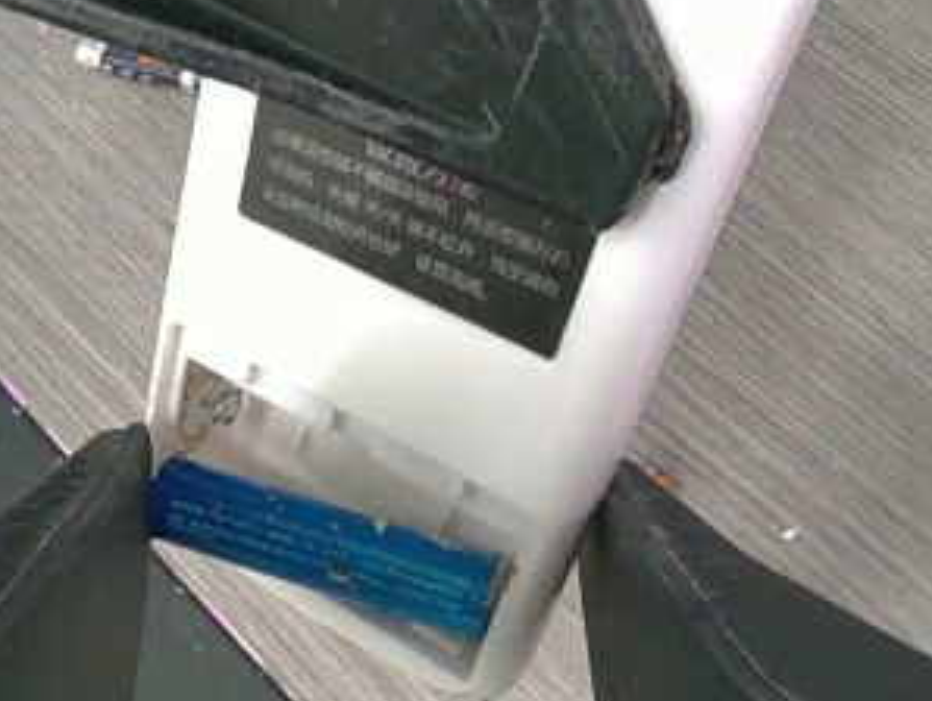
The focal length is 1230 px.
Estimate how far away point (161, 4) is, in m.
0.105
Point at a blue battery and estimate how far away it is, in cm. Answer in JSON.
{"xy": [273, 530], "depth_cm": 13.8}
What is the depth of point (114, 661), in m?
0.124
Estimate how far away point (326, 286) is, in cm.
12.8
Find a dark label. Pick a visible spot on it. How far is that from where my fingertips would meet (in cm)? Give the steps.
Where the fingertips would meet: pixel (369, 473), depth: about 14.9 cm
Dark label: pixel (398, 217), depth: about 12.1 cm
Forward = object depth - fingertip depth = 12.1 - 14.9 = -2.8 cm
Right of the fingertips: about 0.3 cm
Down from the fingertips: about -2.8 cm
Straight-line distance = sqrt(forward^2 + right^2 + down^2) = sqrt((-2.8)^2 + 0.3^2 + (-2.8)^2) = 4.0 cm
